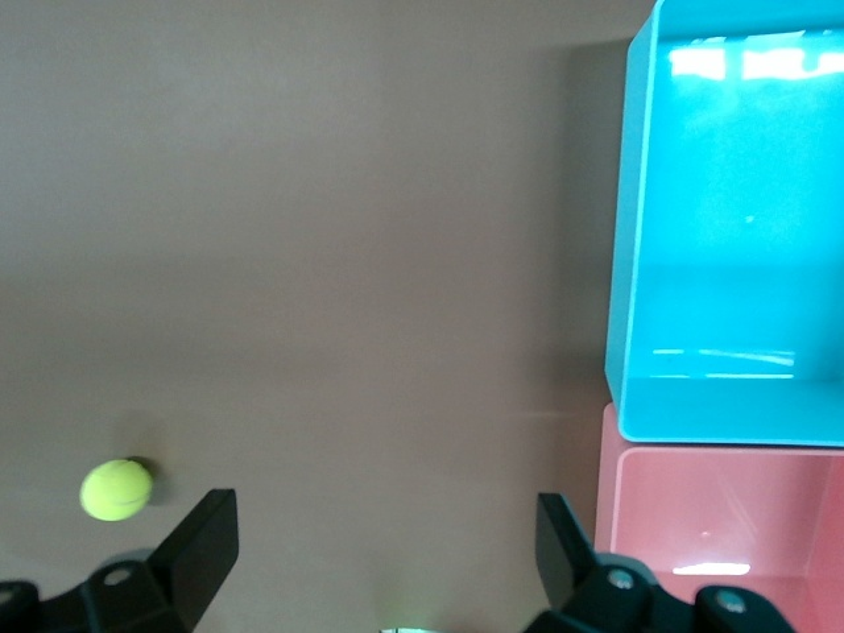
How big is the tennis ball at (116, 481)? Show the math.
Real size ≈ 6.3 cm
Edges: (116, 460), (116, 520)
Size in the image = 520 − 460 = 60 px
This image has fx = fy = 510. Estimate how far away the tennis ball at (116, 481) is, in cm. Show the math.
Distance from the camera = focal length × real size / size in the image = 510 × 6.3 / 60 = 53.5 cm
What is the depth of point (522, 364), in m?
0.51
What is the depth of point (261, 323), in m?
0.53
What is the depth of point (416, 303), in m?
0.50
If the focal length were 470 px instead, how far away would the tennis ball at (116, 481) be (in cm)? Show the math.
Distance from the camera = focal length × real size / size in the image = 470 × 6.3 / 60 = 49.4 cm
